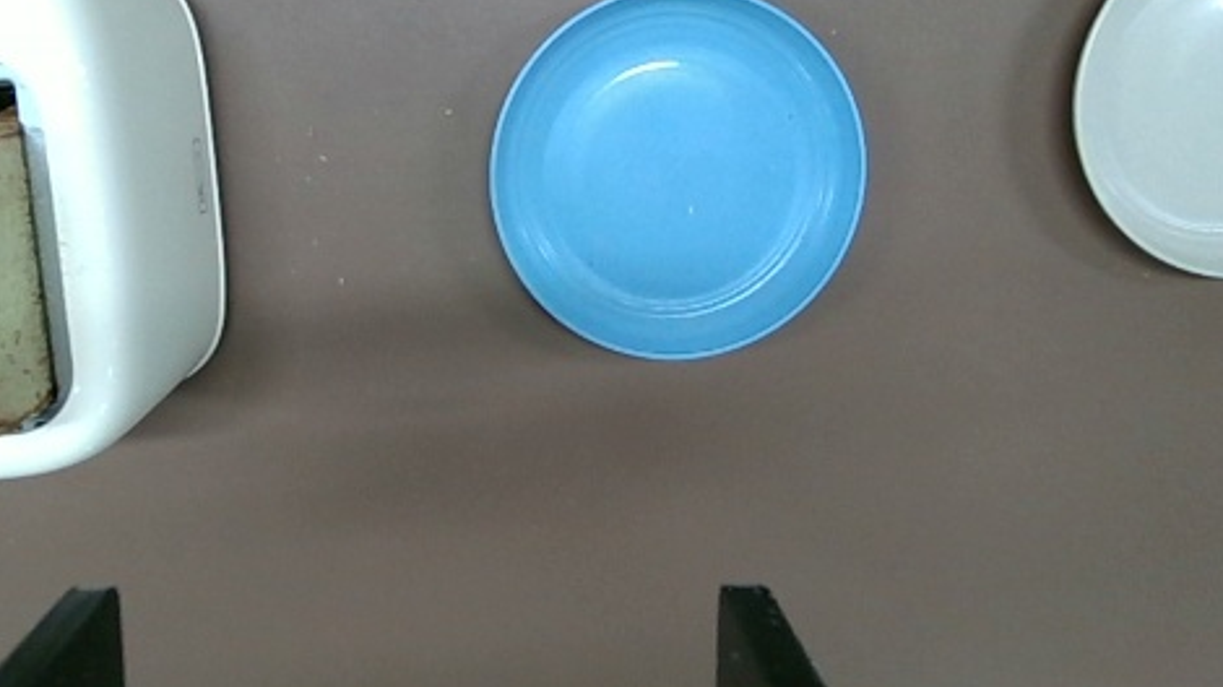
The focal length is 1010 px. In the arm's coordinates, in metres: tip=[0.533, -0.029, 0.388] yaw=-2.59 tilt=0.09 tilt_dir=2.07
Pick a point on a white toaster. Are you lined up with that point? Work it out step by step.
White toaster: at (128, 204)
Where the gripper would land: (471, 213)
Error right in the picture ≈ -0.137 m
Error up in the picture ≈ 0.029 m
Picture right, in the arm's axes = (cos(yaw), sin(yaw)) = (cos(-2.59), sin(-2.59)) = (-0.852, -0.524)
Picture up, in the arm's axes = (-sin(yaw), cos(yaw)) = (0.524, -0.852)
Move = error right × picture right + error up × picture up = -0.137 × (-0.852, -0.524) + 0.029 × (0.524, -0.852) = (0.132, 0.047) m
New position = tip + move = (0.533, -0.029) + (0.132, 0.047) = (0.665, 0.018) m
Distance to move = √(0.132² + 0.047²) = 0.140 m
Lined up (within 0.02 m)? 0.140 ≥ 0.02, so no
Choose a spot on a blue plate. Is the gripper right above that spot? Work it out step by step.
Blue plate: at (680, 167)
Where the gripper would land: (471, 213)
Error right in the picture ≈ 0.113 m
Error up in the picture ≈ 0.023 m
Picture right, in the arm's axes = (cos(yaw), sin(yaw)) = (cos(-2.59), sin(-2.59)) = (-0.852, -0.524)
Picture up, in the arm's axes = (-sin(yaw), cos(yaw)) = (0.524, -0.852)
Move = error right × picture right + error up × picture up = 0.113 × (-0.852, -0.524) + 0.023 × (0.524, -0.852) = (-0.084, -0.079) m
New position = tip + move = (0.533, -0.029) + (-0.084, -0.079) = (0.449, -0.108) m
Distance to move = √((-0.084)² + (-0.079)²) = 0.115 m
Lined up (within 0.02 m)? 0.115 ≥ 0.02, so no
